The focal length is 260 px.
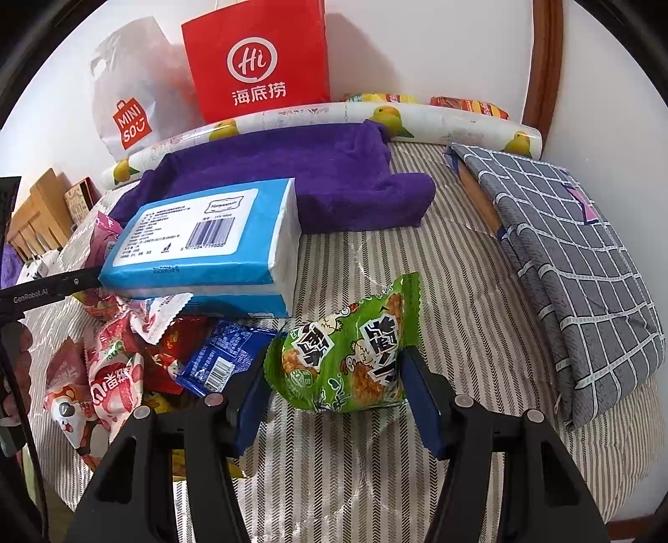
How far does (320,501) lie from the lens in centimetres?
10.1

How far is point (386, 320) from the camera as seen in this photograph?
4.04 inches

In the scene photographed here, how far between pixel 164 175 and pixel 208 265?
30.1cm

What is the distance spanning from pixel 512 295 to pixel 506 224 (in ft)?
0.235

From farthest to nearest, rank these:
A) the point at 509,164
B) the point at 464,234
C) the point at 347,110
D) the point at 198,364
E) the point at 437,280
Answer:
1. the point at 347,110
2. the point at 509,164
3. the point at 464,234
4. the point at 437,280
5. the point at 198,364

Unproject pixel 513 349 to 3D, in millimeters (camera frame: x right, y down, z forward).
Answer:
(121, 46, 146)

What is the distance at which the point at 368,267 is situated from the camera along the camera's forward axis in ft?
0.649

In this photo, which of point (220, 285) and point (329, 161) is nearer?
point (220, 285)

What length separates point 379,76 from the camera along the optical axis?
0.384 metres

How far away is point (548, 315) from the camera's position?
141 millimetres

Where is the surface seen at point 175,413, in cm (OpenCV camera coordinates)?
(-5.6, 4.4, 6.6)

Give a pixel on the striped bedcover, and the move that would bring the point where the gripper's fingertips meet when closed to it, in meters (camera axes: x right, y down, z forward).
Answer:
(459, 313), offset (0.084, -0.015, 0.039)

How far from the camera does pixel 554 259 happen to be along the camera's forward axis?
15.4 centimetres

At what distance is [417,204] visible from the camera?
0.201 m

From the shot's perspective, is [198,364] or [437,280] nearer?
[198,364]

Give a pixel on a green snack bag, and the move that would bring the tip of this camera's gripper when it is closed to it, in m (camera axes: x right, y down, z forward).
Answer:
(346, 355), offset (0.002, -0.008, -0.028)

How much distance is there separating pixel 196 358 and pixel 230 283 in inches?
1.97

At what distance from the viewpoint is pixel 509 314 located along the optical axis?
164 millimetres

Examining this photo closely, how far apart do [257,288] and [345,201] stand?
10.1 cm
